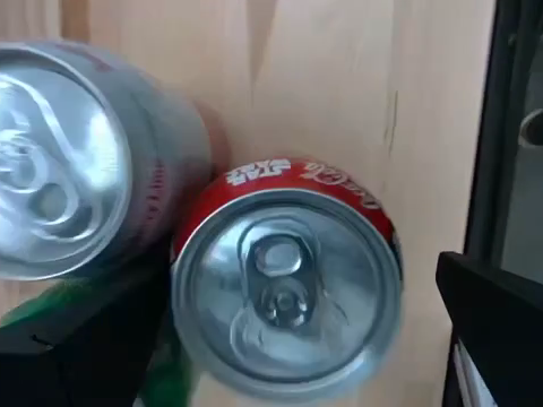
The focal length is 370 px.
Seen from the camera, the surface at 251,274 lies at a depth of 95 millimeters.
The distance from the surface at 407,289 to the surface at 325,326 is 137 millimeters.
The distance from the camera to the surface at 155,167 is 98 millimeters.
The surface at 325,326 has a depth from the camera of 97 millimeters.
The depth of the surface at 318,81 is 198 millimeters.
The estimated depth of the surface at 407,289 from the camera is 215 millimeters.
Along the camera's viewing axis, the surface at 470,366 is 205 millimeters out.
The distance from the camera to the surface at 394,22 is 193 millimeters.
